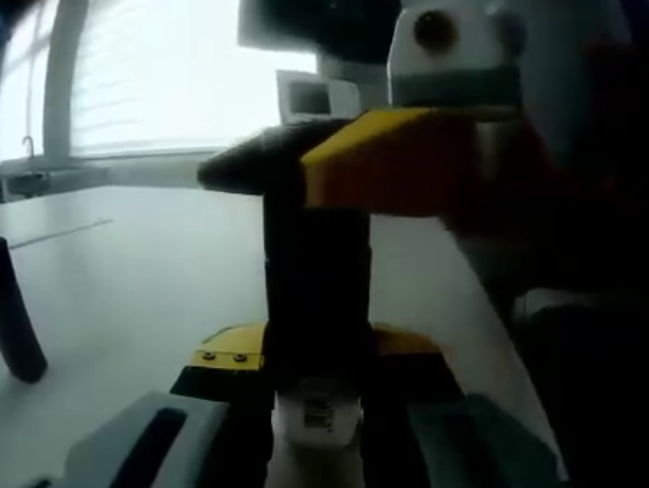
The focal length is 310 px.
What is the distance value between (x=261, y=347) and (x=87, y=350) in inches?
5.63

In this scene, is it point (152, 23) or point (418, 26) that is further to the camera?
point (152, 23)

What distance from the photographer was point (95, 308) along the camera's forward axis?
0.19 meters

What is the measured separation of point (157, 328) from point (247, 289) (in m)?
0.09

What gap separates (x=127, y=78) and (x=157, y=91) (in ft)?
0.99

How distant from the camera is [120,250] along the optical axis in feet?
1.10

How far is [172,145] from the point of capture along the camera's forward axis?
134.2cm

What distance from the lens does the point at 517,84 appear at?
12.9 centimetres

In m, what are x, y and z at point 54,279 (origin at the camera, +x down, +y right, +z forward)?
(0.051, -0.276, 0.224)

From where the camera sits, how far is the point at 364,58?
3.066 feet

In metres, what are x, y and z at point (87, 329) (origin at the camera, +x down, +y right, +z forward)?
(0.070, -0.166, 0.164)

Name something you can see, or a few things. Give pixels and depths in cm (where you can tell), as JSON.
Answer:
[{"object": "white table", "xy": [136, 277], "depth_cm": 26.2}, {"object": "dark tube", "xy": [6, 306]}]

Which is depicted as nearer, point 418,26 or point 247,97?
point 418,26

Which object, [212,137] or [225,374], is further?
[212,137]

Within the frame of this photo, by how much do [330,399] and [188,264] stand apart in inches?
10.11

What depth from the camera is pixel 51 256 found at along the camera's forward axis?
27.8cm

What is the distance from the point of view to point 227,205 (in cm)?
64.7

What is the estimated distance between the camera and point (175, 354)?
0.536ft
